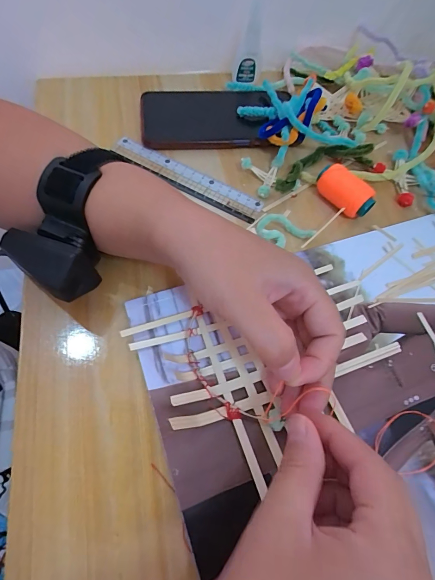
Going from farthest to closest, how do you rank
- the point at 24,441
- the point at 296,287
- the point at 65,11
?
the point at 65,11, the point at 24,441, the point at 296,287

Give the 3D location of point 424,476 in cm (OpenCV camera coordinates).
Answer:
(13.3, 12.0, 21.2)

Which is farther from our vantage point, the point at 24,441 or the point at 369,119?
the point at 369,119

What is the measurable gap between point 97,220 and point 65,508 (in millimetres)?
178

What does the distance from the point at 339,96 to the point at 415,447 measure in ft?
1.19

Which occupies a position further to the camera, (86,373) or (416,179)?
(416,179)

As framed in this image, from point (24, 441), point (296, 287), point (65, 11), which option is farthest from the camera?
point (65, 11)

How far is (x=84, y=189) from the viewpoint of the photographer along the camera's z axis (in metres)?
0.21

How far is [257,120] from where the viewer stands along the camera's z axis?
1.138 feet

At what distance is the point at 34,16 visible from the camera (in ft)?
1.15

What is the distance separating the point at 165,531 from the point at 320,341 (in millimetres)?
146

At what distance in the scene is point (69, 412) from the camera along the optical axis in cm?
22.0

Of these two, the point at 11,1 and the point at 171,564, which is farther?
the point at 11,1

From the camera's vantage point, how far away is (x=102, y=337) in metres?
0.24

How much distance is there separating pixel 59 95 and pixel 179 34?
143mm

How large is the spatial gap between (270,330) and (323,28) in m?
0.44

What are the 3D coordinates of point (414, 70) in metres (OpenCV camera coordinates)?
(0.220, -0.245, 0.368)

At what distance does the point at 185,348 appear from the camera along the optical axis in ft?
0.78

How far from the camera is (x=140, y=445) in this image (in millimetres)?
214

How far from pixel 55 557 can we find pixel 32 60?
497 millimetres

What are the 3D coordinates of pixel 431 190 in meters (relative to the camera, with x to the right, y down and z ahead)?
(0.199, -0.093, 0.307)

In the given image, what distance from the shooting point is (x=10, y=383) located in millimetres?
268

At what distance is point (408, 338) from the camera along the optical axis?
256 mm
